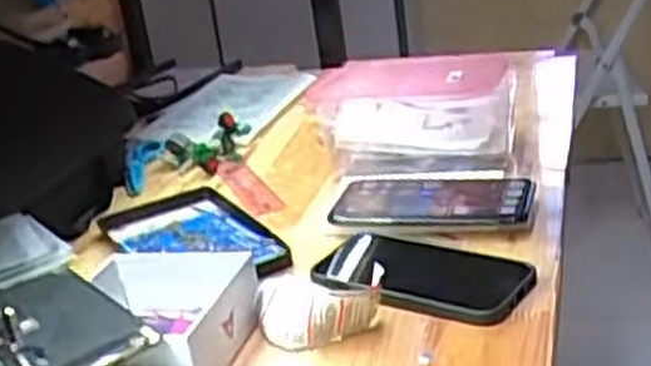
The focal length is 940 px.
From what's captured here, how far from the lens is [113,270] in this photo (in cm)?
62.9

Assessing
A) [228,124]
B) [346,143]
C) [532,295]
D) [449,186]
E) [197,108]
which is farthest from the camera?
[197,108]

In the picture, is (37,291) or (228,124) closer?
(37,291)

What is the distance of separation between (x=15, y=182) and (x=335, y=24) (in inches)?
16.88

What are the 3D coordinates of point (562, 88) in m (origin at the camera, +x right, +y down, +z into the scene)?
(0.277, -0.111, 1.080)

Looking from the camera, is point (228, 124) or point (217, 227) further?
point (228, 124)

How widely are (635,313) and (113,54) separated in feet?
3.846

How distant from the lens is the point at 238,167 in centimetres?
84.9

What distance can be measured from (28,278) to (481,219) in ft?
1.002

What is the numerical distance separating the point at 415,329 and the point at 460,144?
23.1 centimetres

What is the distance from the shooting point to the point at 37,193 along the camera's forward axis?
79.0 cm

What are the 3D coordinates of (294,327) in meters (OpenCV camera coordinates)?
(-0.019, 0.089, 0.582)

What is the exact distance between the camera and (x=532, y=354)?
1.778ft

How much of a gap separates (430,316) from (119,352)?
190mm

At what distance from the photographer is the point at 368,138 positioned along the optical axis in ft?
2.566

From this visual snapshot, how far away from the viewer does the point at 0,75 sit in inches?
32.11

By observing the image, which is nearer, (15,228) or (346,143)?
(15,228)

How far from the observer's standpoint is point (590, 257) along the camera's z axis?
1.831 metres

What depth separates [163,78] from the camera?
3.631ft

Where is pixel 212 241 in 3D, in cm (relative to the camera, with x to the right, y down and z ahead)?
(-8.3, 4.4, 71.5)

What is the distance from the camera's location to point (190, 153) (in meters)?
0.883

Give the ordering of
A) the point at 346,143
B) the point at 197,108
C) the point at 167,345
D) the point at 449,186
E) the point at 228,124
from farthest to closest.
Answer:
the point at 197,108 → the point at 228,124 → the point at 346,143 → the point at 449,186 → the point at 167,345

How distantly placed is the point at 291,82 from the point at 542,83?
0.287m
